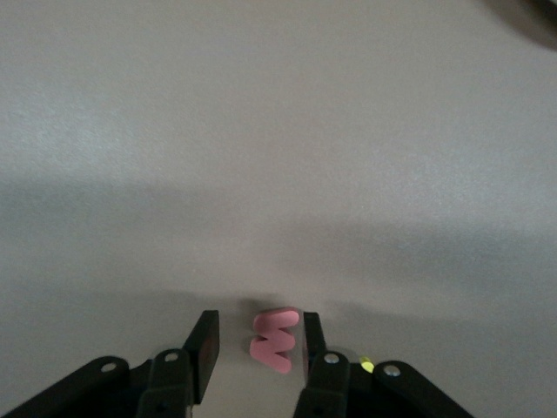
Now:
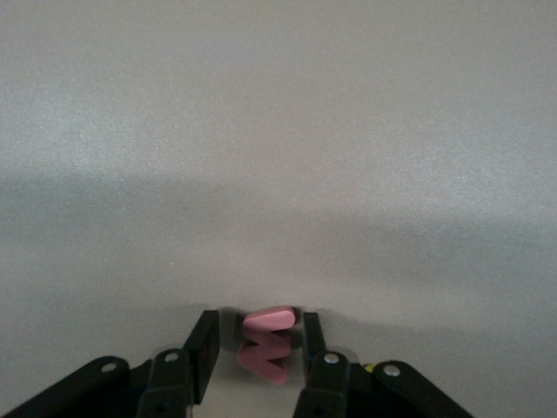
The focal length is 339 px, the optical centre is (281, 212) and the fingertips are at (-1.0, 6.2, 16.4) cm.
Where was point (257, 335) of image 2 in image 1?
[261, 329]
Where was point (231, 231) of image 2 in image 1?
[231, 234]
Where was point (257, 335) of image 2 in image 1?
[261, 329]
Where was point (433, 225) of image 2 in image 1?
[429, 232]
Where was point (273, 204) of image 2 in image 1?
[274, 210]
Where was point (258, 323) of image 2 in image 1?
[262, 318]
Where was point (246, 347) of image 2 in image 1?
[251, 340]
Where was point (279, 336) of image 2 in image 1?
[284, 331]
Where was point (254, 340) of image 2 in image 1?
[259, 334]
